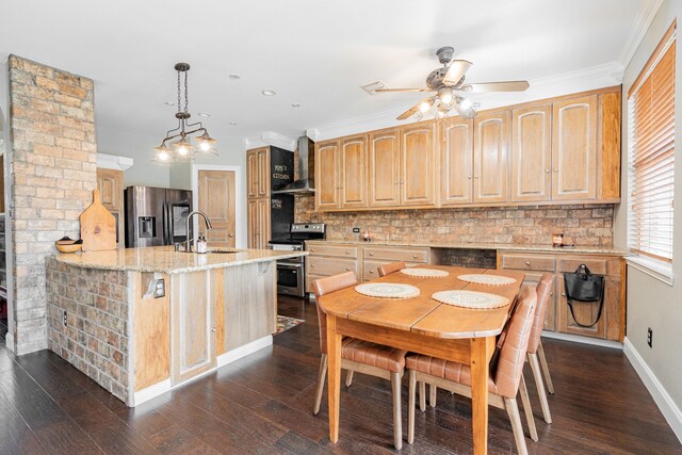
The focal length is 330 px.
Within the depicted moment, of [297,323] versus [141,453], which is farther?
[297,323]

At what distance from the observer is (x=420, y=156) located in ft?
13.4

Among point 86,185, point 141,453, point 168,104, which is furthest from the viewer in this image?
point 168,104

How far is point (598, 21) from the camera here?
2359mm

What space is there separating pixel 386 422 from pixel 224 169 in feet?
15.8

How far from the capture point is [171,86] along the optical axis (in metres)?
3.42

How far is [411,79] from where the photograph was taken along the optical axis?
3242mm

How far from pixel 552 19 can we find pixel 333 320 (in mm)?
2562

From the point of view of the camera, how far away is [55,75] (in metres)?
2.99

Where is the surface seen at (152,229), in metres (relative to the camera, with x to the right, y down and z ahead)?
(-2.90, 0.03, 5.04)

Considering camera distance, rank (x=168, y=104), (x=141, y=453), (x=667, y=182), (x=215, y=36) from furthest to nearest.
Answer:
(x=168, y=104), (x=215, y=36), (x=667, y=182), (x=141, y=453)

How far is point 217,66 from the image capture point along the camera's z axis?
2986mm

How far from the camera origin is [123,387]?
2072mm

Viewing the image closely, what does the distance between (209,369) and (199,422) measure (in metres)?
0.63

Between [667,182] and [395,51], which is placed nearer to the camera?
[667,182]

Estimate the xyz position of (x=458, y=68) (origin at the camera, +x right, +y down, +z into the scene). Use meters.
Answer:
(0.76, -1.03, 2.11)

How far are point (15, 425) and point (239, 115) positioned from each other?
12.0 ft

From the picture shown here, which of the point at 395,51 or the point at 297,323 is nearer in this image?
the point at 395,51

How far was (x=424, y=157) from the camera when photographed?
4.05 m

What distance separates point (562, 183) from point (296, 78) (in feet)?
9.39

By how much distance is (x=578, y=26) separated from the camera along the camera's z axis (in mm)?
2400

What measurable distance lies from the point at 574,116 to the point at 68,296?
4803 millimetres

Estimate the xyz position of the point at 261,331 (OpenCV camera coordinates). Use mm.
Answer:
(-720, 947, 2961)
